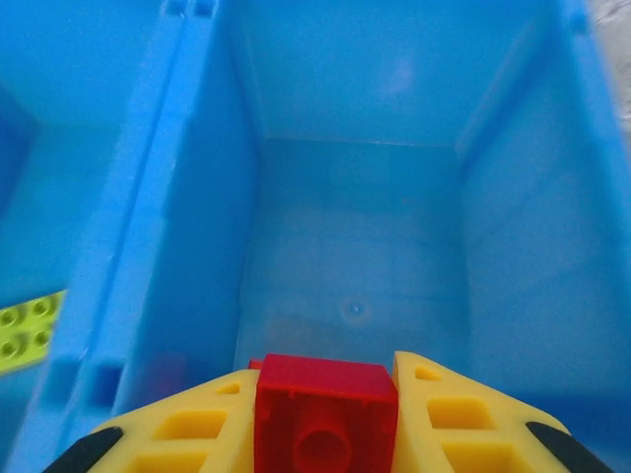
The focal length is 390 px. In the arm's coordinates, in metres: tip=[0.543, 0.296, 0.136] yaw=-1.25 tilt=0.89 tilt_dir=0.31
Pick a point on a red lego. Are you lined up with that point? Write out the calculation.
Red lego: pixel (325, 406)
Where the gripper would land if it went straight down: (321, 382)
Gap right in the image ≈ 0.000 m
Gap up in the image ≈ -0.006 m
Image right, in the arm's axes = (cos(yaw), sin(yaw)) = (cos(-1.25), sin(-1.25)) = (0.315, -0.949)
Image up, in the arm's axes = (-sin(yaw), cos(yaw)) = (0.949, 0.315)
Move = gap right · image right + gap up · image up = 0.000 · (0.315, -0.949) + (-0.006) · (0.949, 0.315) = (-0.006, -0.002) m
Goal = tip + move = (0.543, 0.296) + (-0.006, -0.002) = (0.537, 0.294) m
Length of the move = √((-0.006)² + (-0.002)²) = 0.006 m
Lined up (within 0.02 m)? 0.006 < 0.02, so yes
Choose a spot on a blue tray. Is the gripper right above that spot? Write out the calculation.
Blue tray: pixel (355, 256)
Where the gripper would land if it went straight down: (321, 382)
Gap right in the image ≈ 0.021 m
Gap up in the image ≈ 0.077 m
Image right, in the arm's axes = (cos(yaw), sin(yaw)) = (cos(-1.25), sin(-1.25)) = (0.315, -0.949)
Image up, in the arm's axes = (-sin(yaw), cos(yaw)) = (0.949, 0.315)
Move = gap right · image right + gap up · image up = 0.021 · (0.315, -0.949) + 0.077 · (0.949, 0.315) = (0.080, 0.004) m
Goal = tip + move = (0.543, 0.296) + (0.080, 0.004) = (0.623, 0.300) m
Length of the move = √(0.080² + 0.004²) = 0.080 m
Lined up (within 0.02 m)? 0.080 ≥ 0.02, so no
